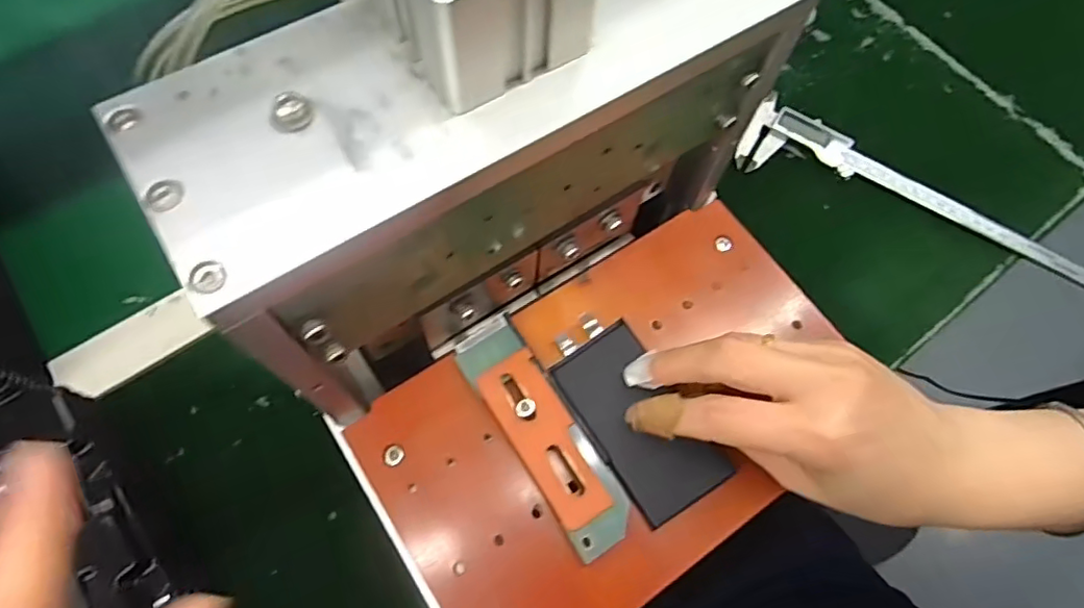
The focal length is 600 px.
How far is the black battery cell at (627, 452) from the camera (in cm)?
27.5
